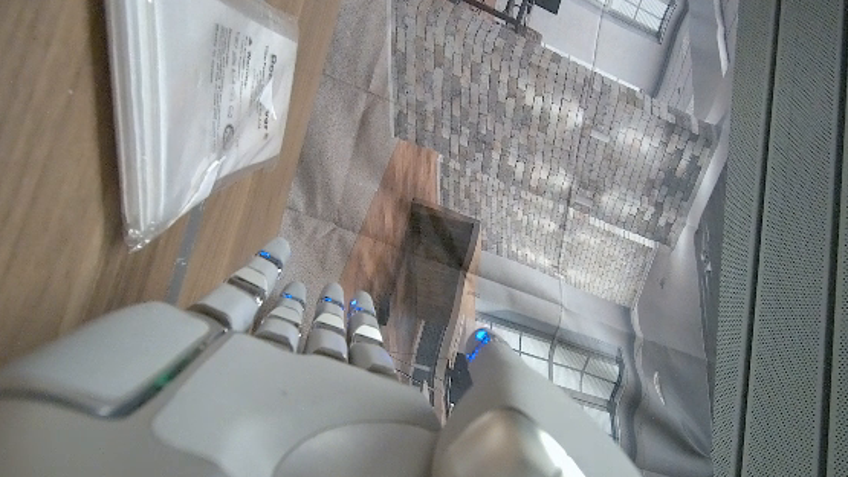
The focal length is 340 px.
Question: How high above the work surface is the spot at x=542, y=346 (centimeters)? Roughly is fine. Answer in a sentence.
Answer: It's 47cm up.

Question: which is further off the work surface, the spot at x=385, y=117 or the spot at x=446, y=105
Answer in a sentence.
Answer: It's the spot at x=446, y=105.

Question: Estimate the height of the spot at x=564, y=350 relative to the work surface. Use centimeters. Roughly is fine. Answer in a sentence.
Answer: It's 51cm up.

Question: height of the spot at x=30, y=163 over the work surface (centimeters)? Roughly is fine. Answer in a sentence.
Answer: It's 0cm up.

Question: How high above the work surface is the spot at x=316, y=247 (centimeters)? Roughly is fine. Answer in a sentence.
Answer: It's 6cm up.

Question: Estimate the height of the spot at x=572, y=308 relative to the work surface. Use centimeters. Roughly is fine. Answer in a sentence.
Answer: Its height is 51cm.

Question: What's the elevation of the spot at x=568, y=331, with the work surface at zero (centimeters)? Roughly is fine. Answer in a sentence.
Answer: Its height is 50cm.

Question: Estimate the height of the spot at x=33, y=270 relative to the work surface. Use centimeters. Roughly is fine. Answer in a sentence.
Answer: Its height is 0cm.

